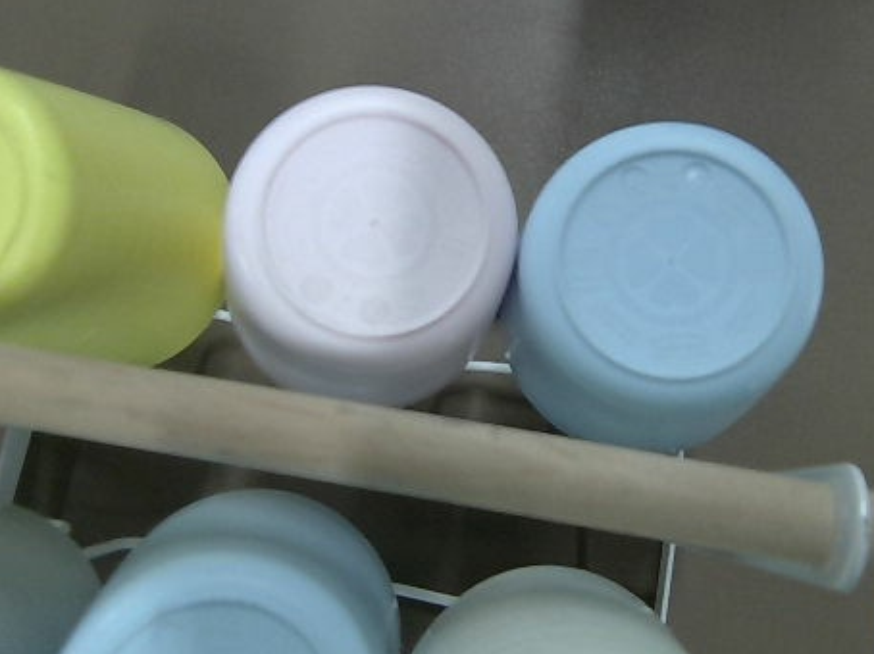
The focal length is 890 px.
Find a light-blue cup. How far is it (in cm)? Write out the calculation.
Position in the image: (665, 299)
Edges: (520, 252), (812, 322)
Size in pixels = sqrt((812 - 520)^2 + (322 - 252)^2) = 300 px
True size: about 5.7 cm
Distance = focal length * true size / size in pixels = 890 * 5.7 / 300 = 16.9 cm
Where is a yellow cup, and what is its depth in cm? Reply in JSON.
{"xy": [49, 216], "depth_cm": 17.5}
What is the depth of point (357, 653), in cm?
15.7
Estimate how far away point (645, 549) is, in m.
0.31
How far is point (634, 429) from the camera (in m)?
0.18
